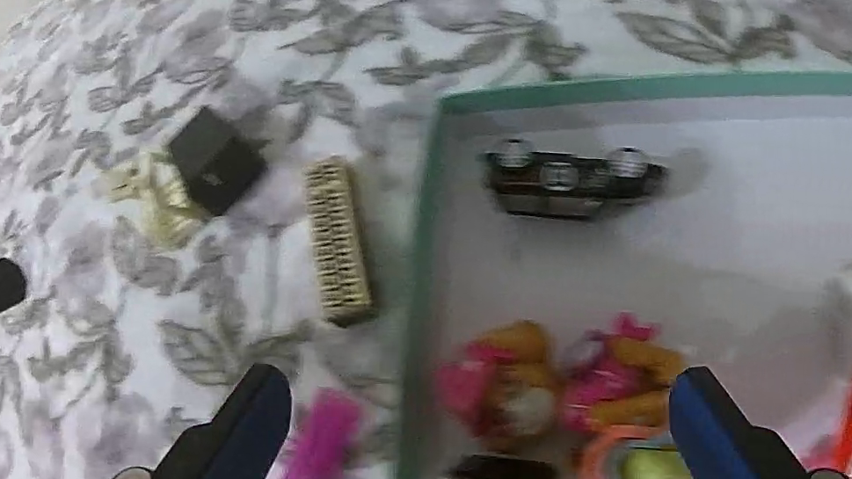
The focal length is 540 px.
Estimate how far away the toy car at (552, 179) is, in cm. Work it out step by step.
Physical span ≈ 6.7 cm
Opposite edges: (486, 174), (659, 188)
Span in pixels = √((659 − 486)² + (188 − 174)²) = 174 px
Distance = focal length × physical span / span in pixels = 540 × 6.7 / 174 = 20.8 cm
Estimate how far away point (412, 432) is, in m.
0.19
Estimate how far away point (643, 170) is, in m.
0.19
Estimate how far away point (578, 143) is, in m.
0.24
